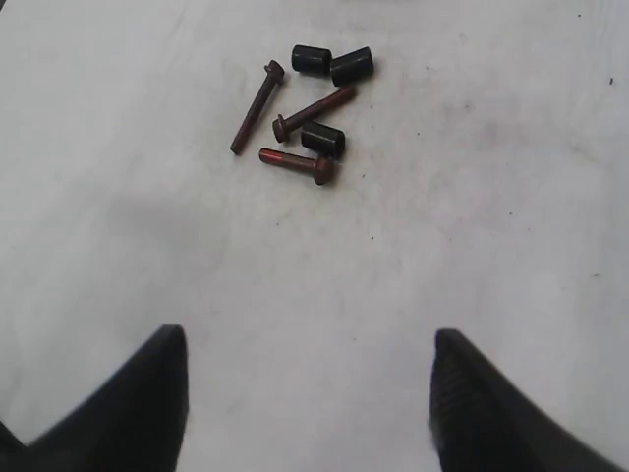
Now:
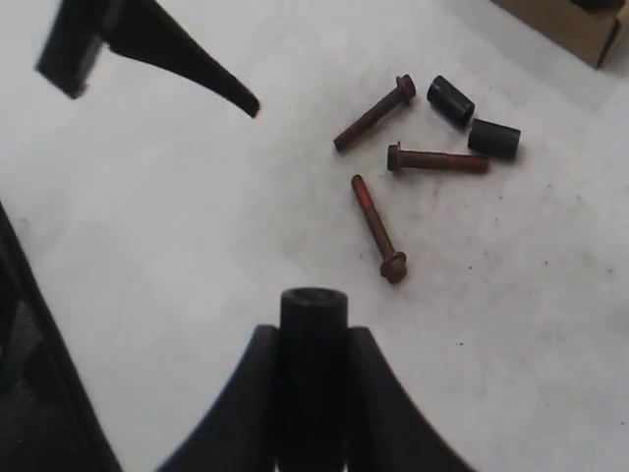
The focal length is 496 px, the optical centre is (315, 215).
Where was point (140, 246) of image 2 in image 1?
[96, 312]
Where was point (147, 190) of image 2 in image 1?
[87, 263]
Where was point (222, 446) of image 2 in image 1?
on the gripper
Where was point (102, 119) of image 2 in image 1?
[31, 224]
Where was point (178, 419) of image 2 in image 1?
hidden
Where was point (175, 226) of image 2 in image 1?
[120, 281]
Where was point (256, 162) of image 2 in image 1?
[169, 197]
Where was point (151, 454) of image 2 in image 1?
out of view
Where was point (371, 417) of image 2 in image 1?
on the gripper
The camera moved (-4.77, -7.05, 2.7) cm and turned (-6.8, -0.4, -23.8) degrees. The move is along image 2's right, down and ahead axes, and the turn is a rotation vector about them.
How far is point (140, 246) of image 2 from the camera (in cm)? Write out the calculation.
Match in image 1: (96, 312)
Lens distortion: small
With the camera's turn undone = (96, 312) rotated by (6.8, 0.4, 23.8) degrees = (93, 159)
Parallax in y = 159 - 246 = -87 px
Pixels from centre = 159 - 215 = -56 px
Depth = (focal length * move down - pixels from centre * move ahead) / parallax = (496 * (-7.05) - (-56) * 2.7) / (-87) = (-3496.8 - (-151.2)) / (-87) = -3345.6 / (-87) = 38.5 cm
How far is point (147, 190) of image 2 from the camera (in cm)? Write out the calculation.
Match in image 1: (87, 263)
Lens distortion: small
With the camera's turn undone = (87, 263) rotated by (6.8, 0.4, 23.8) degrees = (102, 110)
Parallax in y = 110 - 190 = -80 px
Pixels from centre = 110 - 215 = -105 px
Depth = (focal length * move down - pixels from centre * move ahead) / parallax = (496 * (-7.05) - (-105) * 2.7) / (-80) = (-3496.8 - (-283.5)) / (-80) = -3213.3 / (-80) = 40.2 cm
